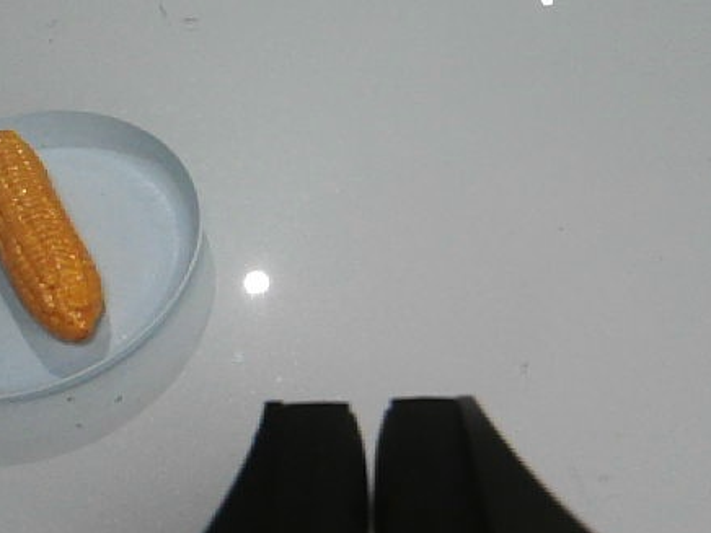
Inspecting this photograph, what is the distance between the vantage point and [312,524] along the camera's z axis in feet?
0.268

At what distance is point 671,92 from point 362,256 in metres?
0.233

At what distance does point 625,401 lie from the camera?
39.3cm

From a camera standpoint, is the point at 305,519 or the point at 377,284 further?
the point at 377,284

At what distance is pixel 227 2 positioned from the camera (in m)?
0.554

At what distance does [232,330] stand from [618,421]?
0.640ft

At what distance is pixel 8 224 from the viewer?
1.308 feet

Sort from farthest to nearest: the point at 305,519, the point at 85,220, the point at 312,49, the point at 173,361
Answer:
the point at 312,49, the point at 85,220, the point at 173,361, the point at 305,519

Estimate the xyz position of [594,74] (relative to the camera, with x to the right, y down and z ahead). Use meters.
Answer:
(0.154, -0.124, 0.517)

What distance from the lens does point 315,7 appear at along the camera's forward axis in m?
0.552

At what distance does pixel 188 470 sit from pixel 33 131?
23.1 cm

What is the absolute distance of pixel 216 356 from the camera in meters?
0.405

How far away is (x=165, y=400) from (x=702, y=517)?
25.2 centimetres

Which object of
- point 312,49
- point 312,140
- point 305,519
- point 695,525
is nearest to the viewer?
point 305,519

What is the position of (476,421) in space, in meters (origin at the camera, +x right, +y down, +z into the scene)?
(0.015, 0.019, 0.100)

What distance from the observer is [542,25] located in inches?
21.41

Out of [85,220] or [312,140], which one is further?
[312,140]

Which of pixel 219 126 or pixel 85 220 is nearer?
pixel 85 220

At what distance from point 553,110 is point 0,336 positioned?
34.2cm

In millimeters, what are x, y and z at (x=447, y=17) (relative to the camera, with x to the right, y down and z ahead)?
(63, -171, 548)

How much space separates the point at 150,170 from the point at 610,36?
12.38 inches

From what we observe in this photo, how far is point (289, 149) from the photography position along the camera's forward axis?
1.577ft

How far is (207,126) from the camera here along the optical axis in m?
0.491
